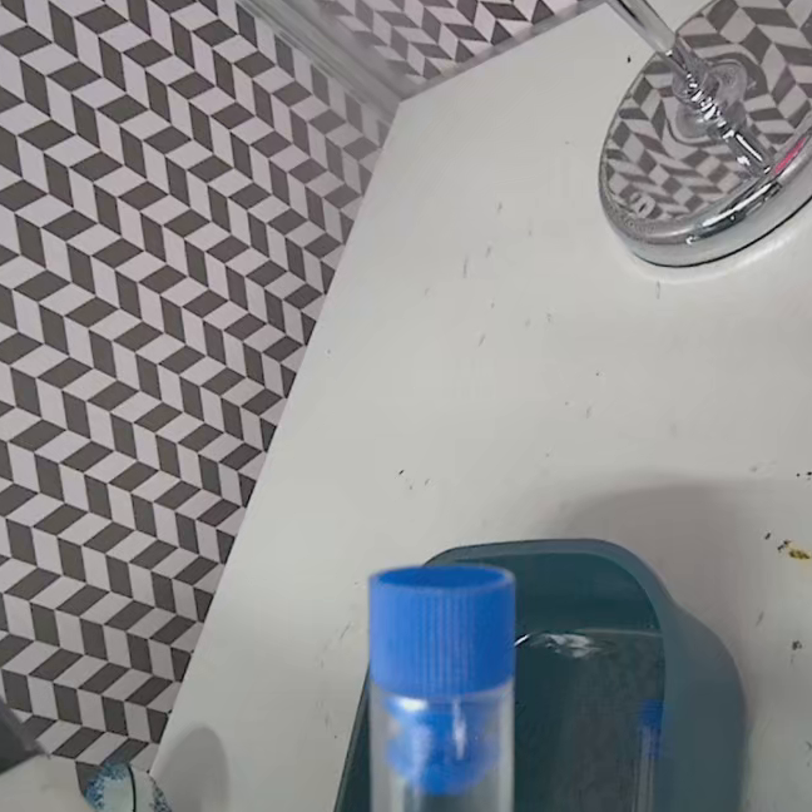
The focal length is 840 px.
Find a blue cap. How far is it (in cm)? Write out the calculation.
Location: (439, 610)
Opposite edges: (370, 634), (514, 629)
Apparent size = sqrt((514 - 370)^2 + (634 - 629)^2) = 144 px
Physical size: about 1.4 cm
Distance = focal length * physical size / apparent size = 840 * 1.4 / 144 = 8.2 cm
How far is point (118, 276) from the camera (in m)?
0.66
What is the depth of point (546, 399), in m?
0.45
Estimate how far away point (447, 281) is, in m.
0.57
